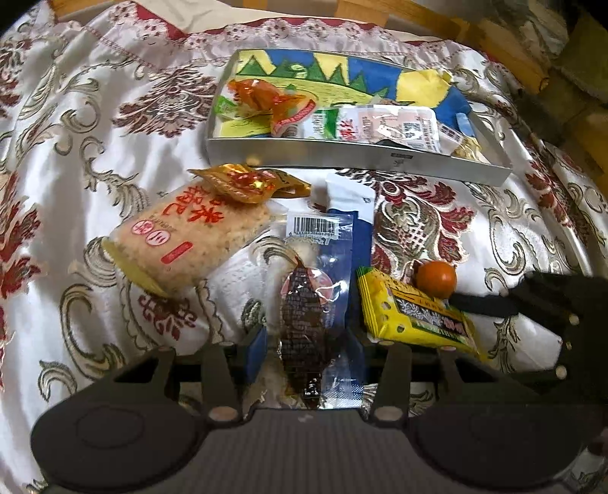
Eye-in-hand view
Point to a rice bar, then give the depth in cm. -> [179, 243], 15.7 centimetres
Where in the image do you see the tray, and how far from the camera (in cm)? -> [357, 160], 25.5 centimetres
yellow packet visible? Write 1 for yes and 0 for no. -> 1
What distance separates the orange ball located at [436, 279] from the camera? -> around 19.3 centimetres
